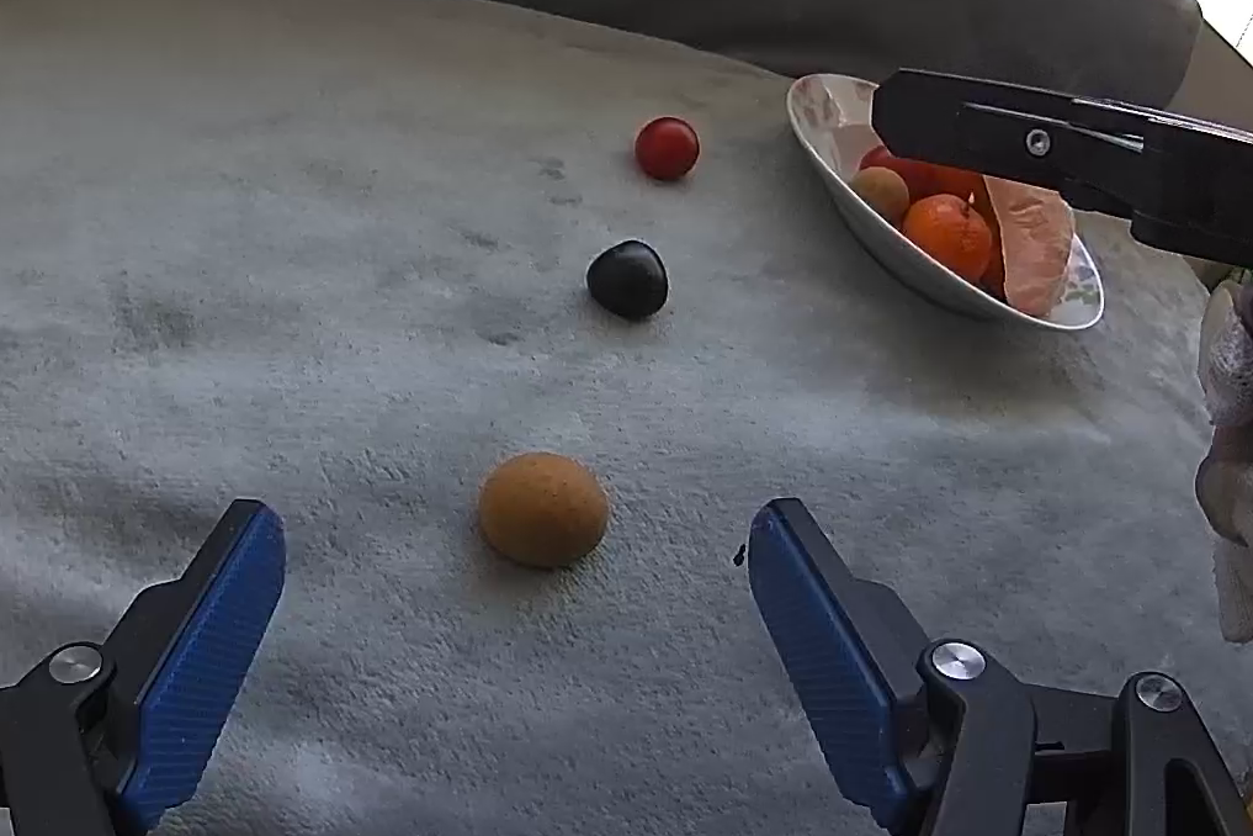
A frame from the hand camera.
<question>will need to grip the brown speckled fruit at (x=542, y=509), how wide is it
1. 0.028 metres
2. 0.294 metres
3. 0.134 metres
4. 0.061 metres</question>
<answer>1</answer>
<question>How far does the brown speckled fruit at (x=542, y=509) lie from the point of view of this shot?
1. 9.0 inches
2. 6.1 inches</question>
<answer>2</answer>
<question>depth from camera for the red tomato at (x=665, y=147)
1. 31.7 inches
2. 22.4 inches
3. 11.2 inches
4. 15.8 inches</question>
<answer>3</answer>
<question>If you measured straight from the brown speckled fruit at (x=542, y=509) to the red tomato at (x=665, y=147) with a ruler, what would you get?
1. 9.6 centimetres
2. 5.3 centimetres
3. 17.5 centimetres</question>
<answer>3</answer>
